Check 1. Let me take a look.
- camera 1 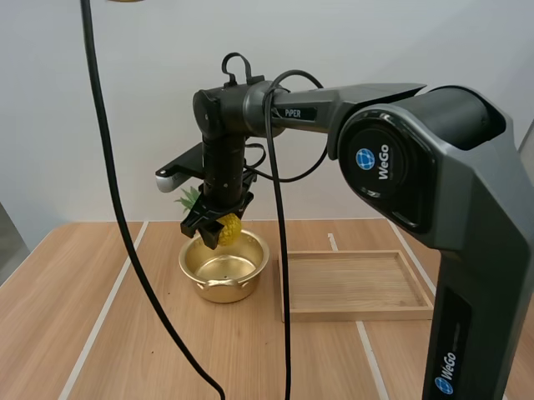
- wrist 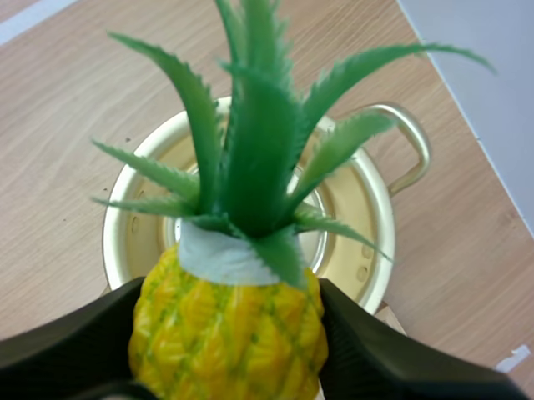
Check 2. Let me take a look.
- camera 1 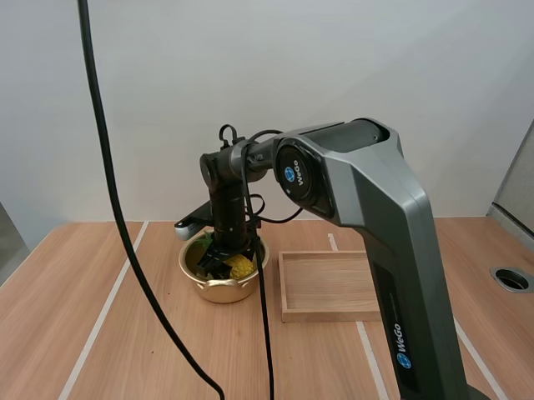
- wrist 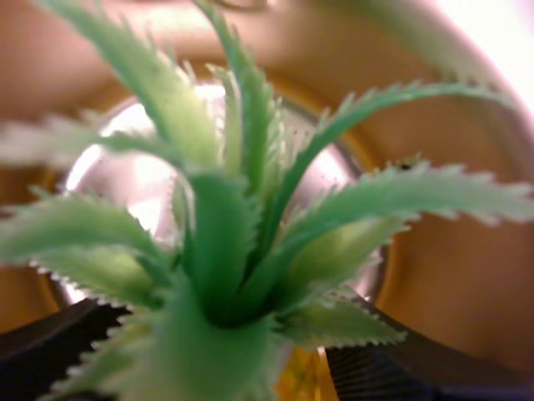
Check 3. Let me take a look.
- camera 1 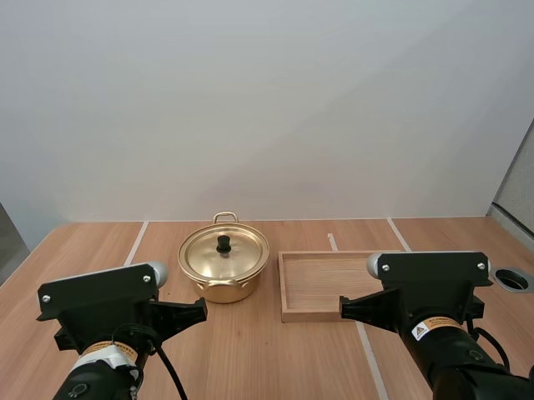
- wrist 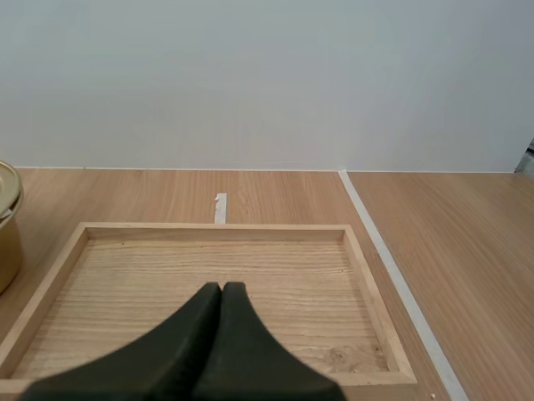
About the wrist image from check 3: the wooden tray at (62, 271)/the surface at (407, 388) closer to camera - the surface at (407, 388)
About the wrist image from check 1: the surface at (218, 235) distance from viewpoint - 0.09 m
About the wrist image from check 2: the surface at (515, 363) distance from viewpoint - 0.14 m
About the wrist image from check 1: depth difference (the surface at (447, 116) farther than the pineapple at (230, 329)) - 0.19 m
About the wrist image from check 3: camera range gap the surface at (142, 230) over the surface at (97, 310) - 0.06 m
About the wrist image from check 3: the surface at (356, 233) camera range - 0.37 m
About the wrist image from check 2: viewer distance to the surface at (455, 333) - 0.14 m
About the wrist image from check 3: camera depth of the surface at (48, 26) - 0.35 m
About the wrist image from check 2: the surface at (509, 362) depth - 0.14 m
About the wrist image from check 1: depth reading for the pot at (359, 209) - 0.20 m
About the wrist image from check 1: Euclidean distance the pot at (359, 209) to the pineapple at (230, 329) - 0.13 m
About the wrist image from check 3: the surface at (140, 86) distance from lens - 0.40 m
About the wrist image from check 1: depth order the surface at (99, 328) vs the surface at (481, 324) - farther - the surface at (481, 324)
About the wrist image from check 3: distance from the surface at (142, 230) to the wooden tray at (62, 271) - 0.07 m
